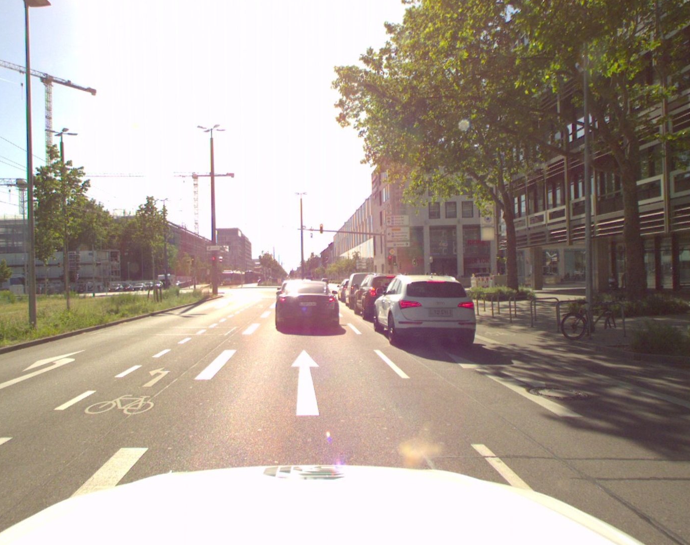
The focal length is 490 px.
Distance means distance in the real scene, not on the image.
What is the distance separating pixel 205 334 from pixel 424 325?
5.84m

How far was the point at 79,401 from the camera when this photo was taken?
18.9 feet

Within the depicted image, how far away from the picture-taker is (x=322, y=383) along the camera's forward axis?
696 centimetres

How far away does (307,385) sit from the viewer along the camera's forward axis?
670 cm

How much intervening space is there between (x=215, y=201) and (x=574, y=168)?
27.0m

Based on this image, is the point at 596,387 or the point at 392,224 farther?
the point at 392,224

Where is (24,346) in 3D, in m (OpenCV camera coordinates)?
(-7.05, 1.60, 9.97)

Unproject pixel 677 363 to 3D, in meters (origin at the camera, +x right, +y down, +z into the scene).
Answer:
(5.99, 1.66, 9.59)

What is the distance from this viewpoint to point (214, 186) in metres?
41.4

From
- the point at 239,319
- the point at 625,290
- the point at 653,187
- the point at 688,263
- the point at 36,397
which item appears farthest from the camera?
the point at 688,263

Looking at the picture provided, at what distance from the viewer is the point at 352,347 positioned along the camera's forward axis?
34.8 feet

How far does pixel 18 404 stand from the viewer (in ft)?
18.0

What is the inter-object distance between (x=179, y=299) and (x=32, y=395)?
2169cm

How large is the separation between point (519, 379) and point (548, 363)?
2001 millimetres

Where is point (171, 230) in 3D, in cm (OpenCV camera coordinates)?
(-968, -225, 2590)

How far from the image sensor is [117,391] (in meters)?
6.17

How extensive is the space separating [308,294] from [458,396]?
28.0 ft

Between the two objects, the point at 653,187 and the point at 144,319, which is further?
the point at 653,187

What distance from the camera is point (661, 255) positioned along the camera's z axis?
34.2 m

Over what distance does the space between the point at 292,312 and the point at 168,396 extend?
332 inches

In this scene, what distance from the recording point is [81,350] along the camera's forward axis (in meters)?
9.66

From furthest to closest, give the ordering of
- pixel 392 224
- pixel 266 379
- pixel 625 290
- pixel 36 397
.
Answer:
pixel 392 224 → pixel 625 290 → pixel 266 379 → pixel 36 397
